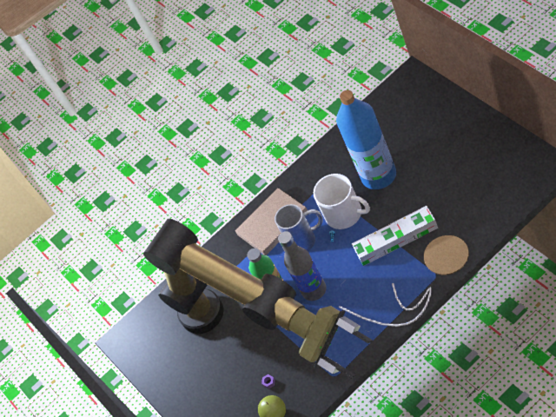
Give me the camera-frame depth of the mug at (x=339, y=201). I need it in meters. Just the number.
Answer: 2.88
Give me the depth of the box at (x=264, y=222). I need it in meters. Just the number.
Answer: 2.89
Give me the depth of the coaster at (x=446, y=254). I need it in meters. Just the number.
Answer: 2.70
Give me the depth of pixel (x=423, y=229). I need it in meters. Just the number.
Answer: 2.74
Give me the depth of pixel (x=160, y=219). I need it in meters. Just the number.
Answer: 3.85
